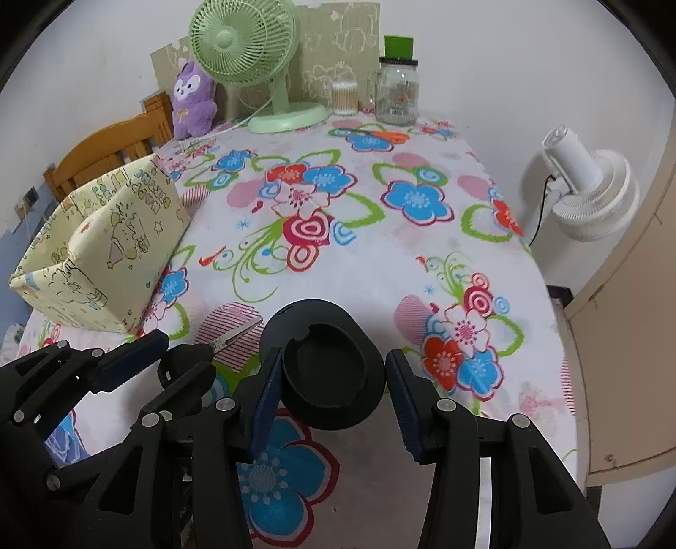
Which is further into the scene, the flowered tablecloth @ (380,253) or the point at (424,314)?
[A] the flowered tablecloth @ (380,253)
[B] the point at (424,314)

A

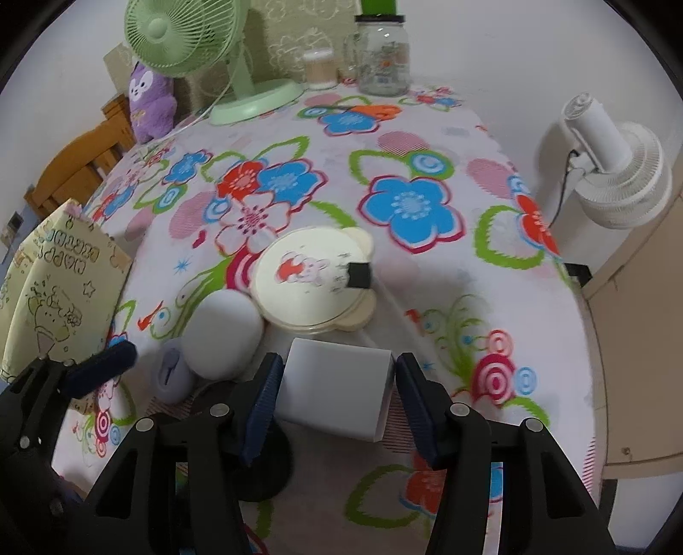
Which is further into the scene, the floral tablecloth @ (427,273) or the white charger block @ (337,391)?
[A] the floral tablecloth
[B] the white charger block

A

